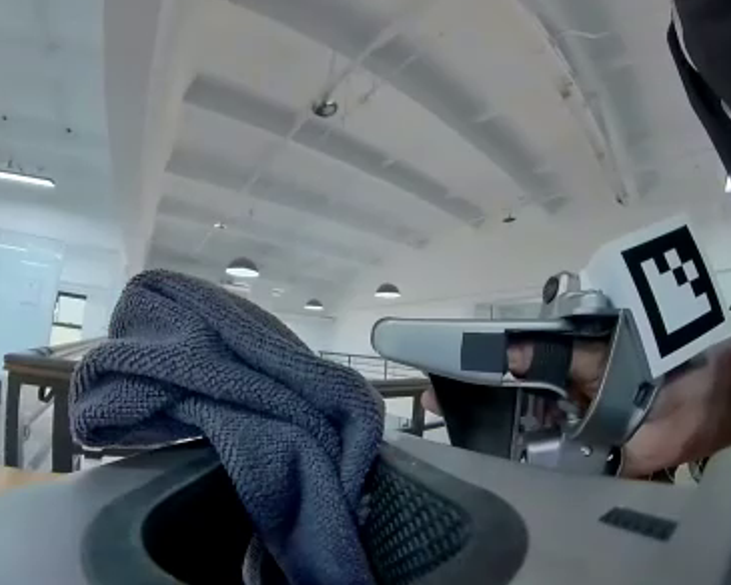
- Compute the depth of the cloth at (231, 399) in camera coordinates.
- 8.3cm.
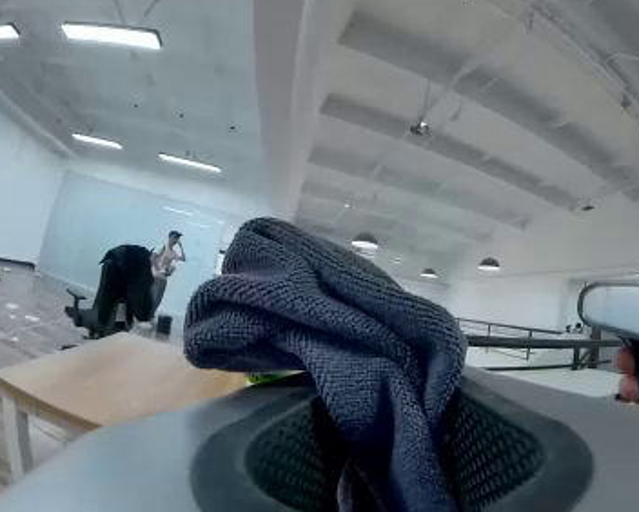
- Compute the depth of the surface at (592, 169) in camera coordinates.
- 258.9cm.
